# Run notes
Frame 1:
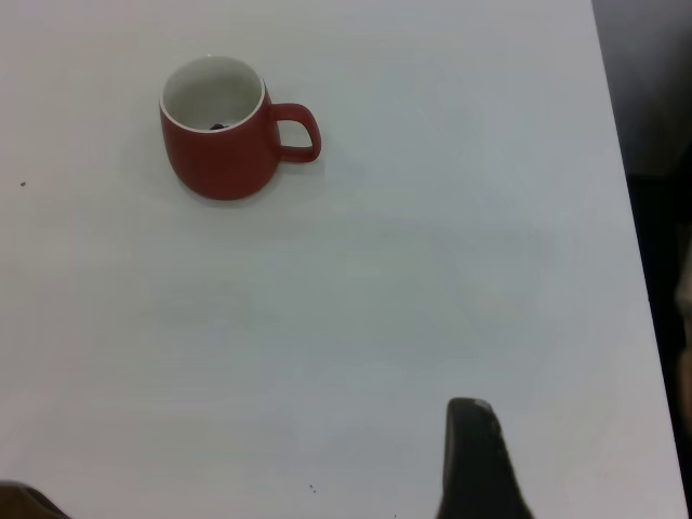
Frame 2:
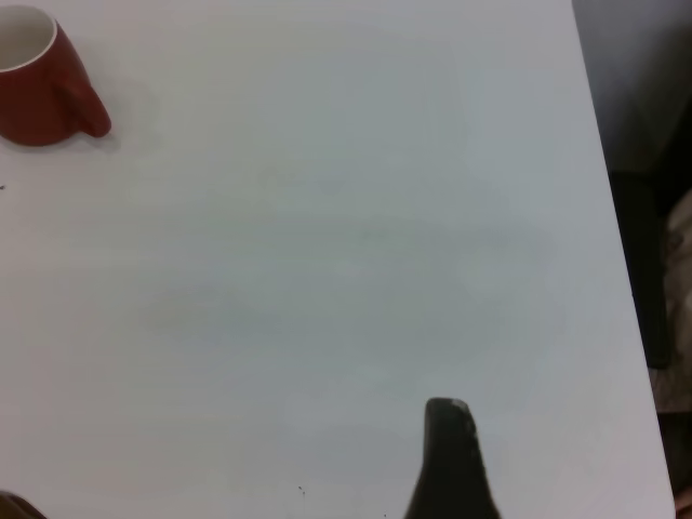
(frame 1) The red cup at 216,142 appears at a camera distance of four hundred eighty-nine millimetres.
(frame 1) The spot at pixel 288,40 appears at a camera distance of six hundred fifty millimetres.
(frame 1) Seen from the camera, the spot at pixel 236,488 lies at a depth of four hundred forty-three millimetres.
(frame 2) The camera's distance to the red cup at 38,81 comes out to five hundred twelve millimetres.
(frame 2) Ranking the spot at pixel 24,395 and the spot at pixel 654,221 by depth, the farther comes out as the spot at pixel 654,221.
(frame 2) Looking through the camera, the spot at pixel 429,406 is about four hundred seventy-two millimetres away.
